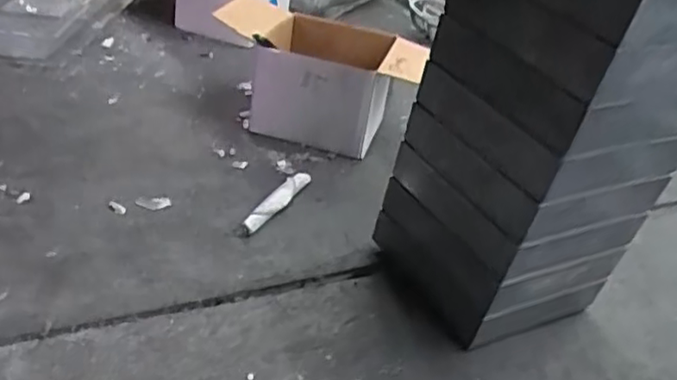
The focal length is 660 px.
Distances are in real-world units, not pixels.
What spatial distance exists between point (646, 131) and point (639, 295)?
0.226m

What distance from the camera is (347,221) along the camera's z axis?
0.603m

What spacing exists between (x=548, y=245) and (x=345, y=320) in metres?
0.157

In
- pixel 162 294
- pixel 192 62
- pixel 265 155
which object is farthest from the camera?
pixel 192 62

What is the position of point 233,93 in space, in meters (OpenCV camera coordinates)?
(-0.127, -0.116, 0.790)

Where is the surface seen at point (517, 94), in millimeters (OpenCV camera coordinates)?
(112, -60, 433)

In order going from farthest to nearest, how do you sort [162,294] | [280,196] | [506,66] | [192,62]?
[192,62]
[280,196]
[162,294]
[506,66]

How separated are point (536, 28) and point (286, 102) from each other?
348 mm

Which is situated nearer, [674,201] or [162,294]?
[162,294]

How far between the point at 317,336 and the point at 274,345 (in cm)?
3.4

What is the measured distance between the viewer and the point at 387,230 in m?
0.563

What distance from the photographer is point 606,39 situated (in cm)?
35.5

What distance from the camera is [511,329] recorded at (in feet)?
1.661

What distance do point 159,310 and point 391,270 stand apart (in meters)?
0.188

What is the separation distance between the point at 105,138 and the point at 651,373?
20.84 inches

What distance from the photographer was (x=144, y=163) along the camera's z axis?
63.8 centimetres

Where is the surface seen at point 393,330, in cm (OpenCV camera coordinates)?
(4.1, 10.6, 50.4)

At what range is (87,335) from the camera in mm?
443

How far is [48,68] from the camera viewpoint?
2.656 feet

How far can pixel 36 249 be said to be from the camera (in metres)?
0.506

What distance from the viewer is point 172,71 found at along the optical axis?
87.3cm

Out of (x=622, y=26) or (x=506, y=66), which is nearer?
(x=622, y=26)

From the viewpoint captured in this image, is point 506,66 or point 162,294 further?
point 162,294
